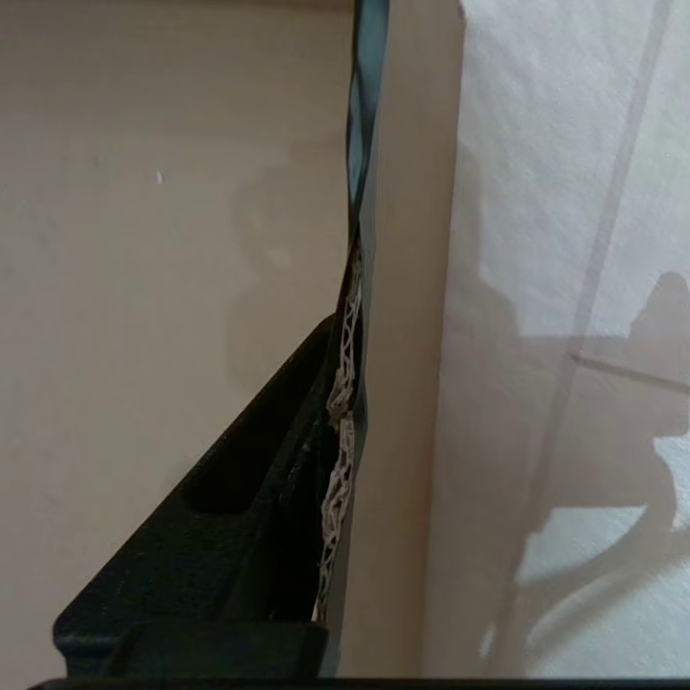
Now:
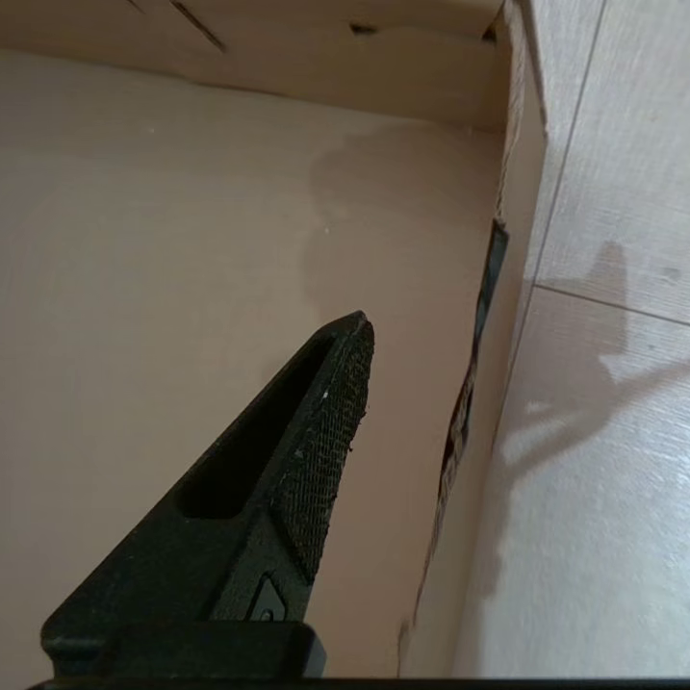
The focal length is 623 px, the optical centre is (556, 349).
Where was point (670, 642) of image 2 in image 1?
out of view
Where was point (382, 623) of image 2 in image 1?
out of view
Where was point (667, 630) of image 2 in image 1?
out of view
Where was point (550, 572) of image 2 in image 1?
out of view
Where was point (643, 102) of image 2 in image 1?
out of view
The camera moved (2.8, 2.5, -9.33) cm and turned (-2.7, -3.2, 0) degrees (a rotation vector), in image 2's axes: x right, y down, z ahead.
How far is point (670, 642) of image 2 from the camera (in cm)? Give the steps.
Same point in image 1: out of view, so can't triangulate
Estimated depth ≈ 30.6 cm
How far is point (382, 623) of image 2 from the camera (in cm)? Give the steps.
Same point in image 1: out of view, so can't triangulate
Estimated depth ≈ 31.2 cm
